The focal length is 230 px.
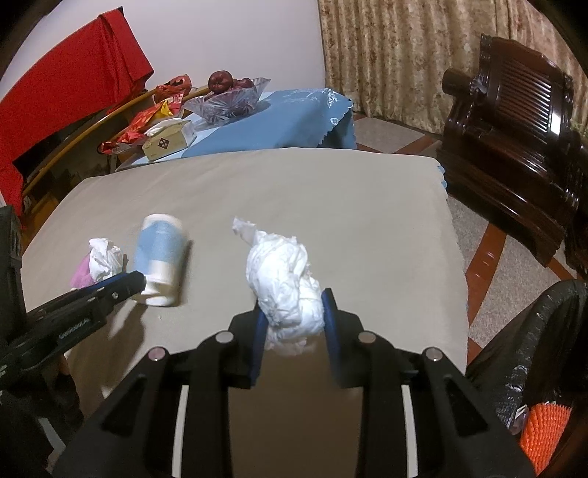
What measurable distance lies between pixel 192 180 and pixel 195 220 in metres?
0.11

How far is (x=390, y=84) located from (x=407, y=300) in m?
2.06

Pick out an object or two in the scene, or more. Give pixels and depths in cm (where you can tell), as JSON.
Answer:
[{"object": "dark wooden chair", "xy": [515, 140]}, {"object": "black trash bag", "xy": [537, 353]}, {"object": "blue-clothed side table", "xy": [279, 121], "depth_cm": 47.2}, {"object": "white crumpled tissue wad", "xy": [284, 282], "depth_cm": 9.0}]

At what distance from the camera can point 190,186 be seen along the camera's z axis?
312mm

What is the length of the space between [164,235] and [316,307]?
0.478ft

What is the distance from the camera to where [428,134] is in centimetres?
145.7

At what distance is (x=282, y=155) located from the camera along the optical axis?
32.2 centimetres

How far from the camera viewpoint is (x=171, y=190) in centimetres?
32.0

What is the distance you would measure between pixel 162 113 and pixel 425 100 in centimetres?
184.6

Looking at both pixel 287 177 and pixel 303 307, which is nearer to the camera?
pixel 303 307

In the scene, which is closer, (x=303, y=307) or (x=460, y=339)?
(x=303, y=307)

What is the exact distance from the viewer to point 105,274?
18.5 cm

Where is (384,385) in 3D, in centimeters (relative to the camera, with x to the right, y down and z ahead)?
(2.5, 4.1, 5.1)

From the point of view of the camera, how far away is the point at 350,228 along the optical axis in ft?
0.68

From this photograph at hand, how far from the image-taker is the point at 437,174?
0.26 metres

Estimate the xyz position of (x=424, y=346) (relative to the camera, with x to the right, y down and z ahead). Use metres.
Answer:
(0.089, 0.072, 0.123)

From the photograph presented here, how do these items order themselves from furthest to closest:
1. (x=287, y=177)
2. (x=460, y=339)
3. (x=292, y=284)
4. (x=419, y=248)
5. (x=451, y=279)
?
(x=287, y=177)
(x=419, y=248)
(x=451, y=279)
(x=460, y=339)
(x=292, y=284)

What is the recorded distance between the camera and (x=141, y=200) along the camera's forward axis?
325 mm
